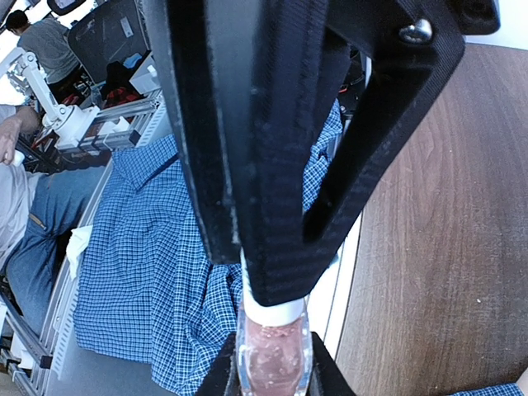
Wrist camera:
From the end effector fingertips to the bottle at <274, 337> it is 3.3 cm.
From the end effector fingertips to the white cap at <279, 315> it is 3.8 cm.
